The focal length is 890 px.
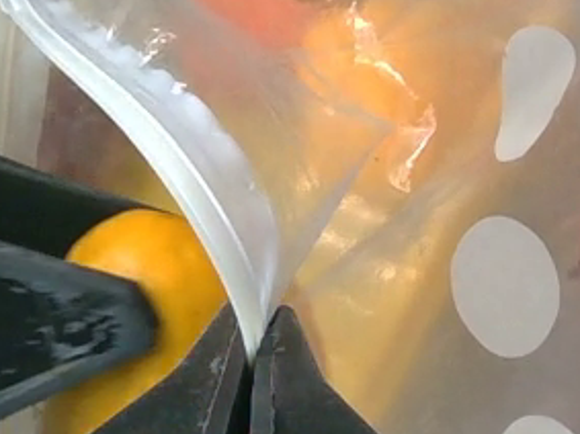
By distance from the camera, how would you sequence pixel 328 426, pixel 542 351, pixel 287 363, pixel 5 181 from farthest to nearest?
pixel 5 181
pixel 542 351
pixel 287 363
pixel 328 426

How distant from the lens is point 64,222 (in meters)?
0.198

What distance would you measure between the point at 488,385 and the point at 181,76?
0.084 meters

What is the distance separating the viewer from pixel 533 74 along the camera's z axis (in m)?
0.187

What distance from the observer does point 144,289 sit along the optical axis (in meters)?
0.166

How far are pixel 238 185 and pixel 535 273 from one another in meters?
0.081

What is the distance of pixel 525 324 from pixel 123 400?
0.080 meters

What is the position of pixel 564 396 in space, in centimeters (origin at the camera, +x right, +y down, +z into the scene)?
(5.5, 3.6, 17.8)

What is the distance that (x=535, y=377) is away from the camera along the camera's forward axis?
0.176 metres

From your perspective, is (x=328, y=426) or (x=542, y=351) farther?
(x=542, y=351)

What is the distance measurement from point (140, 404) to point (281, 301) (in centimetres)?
4.0

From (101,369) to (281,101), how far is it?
59mm

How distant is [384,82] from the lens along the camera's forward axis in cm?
17.2

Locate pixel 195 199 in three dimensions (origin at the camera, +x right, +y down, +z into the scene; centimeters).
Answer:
(-1.3, -0.2, 12.2)

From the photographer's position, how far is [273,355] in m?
0.114

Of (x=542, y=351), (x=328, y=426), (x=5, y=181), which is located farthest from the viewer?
(x=5, y=181)

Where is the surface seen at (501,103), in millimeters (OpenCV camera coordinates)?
(43, -23, 182)

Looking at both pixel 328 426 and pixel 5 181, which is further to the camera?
pixel 5 181

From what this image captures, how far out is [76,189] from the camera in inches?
7.59

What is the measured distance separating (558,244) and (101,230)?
0.310 ft

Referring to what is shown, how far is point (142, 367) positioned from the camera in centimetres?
16.5

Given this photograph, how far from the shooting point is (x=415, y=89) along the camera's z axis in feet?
0.572
